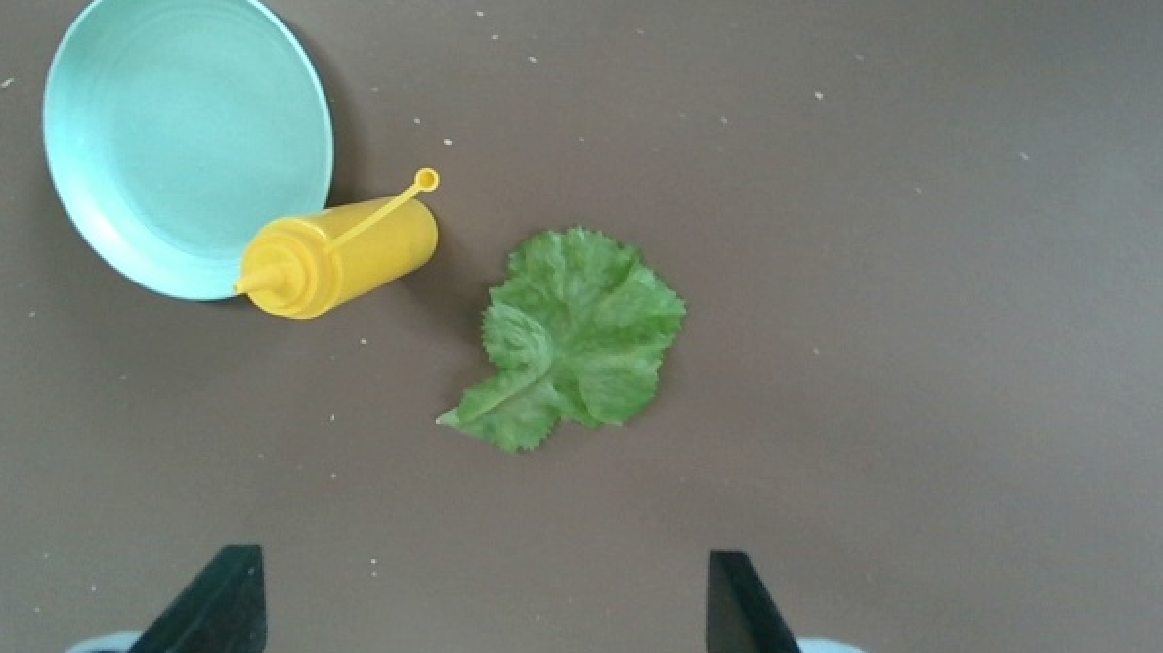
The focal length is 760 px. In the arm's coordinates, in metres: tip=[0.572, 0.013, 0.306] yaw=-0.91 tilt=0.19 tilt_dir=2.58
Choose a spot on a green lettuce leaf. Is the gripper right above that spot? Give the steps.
Green lettuce leaf: at (579, 327)
Spot straight below the gripper: (609, 303)
Offset right in the picture ≈ -0.019 m
Offset up in the picture ≈ -0.016 m
Picture right, in the arm's axes = (cos(yaw), sin(yaw)) = (cos(-0.91), sin(-0.91)) = (0.614, -0.790)
Picture up, in the arm's axes = (-sin(yaw), cos(yaw)) = (0.790, 0.614)
Move = offset right × picture right + offset up × picture up = -0.019 × (0.614, -0.790) + (-0.016) × (0.790, 0.614) = (-0.024, 0.005) m
Target = tip + move = (0.572, 0.013) + (-0.024, 0.005) = (0.548, 0.018) m
Length of the move = √((-0.024)² + 0.005²) = 0.025 m
Lined up (within 0.02 m)? 0.025 ≥ 0.02, so no
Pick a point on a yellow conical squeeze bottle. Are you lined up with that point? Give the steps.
Yellow conical squeeze bottle: at (309, 261)
Spot straight below the gripper: (609, 303)
Offset right in the picture ≈ -0.119 m
Offset up in the picture ≈ 0.043 m
Picture right, in the arm's axes = (cos(yaw), sin(yaw)) = (cos(-0.91), sin(-0.91)) = (0.614, -0.790)
Picture up, in the arm's axes = (-sin(yaw), cos(yaw)) = (0.790, 0.614)
Move = offset right × picture right + offset up × picture up = -0.119 × (0.614, -0.790) + 0.043 × (0.790, 0.614) = (-0.039, 0.120) m
Target = tip + move = (0.572, 0.013) + (-0.039, 0.120) = (0.533, 0.133) m
Length of the move = √((-0.039)² + 0.120²) = 0.126 m
Lined up (within 0.02 m)? 0.126 ≥ 0.02, so no
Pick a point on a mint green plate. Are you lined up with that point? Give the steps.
Mint green plate: at (188, 128)
Spot straight below the gripper: (609, 303)
Offset right in the picture ≈ -0.273 m
Offset up in the picture ≈ 0.107 m
Picture right, in the arm's axes = (cos(yaw), sin(yaw)) = (cos(-0.91), sin(-0.91)) = (0.614, -0.790)
Picture up, in the arm's axes = (-sin(yaw), cos(yaw)) = (0.790, 0.614)
Move = offset right × picture right + offset up × picture up = -0.273 × (0.614, -0.790) + 0.107 × (0.790, 0.614) = (-0.083, 0.281) m
Target = tip + move = (0.572, 0.013) + (-0.083, 0.281) = (0.489, 0.294) m
Length of the move = √((-0.083)² + 0.281²) = 0.293 m
Lined up (within 0.02 m)? 0.293 ≥ 0.02, so no
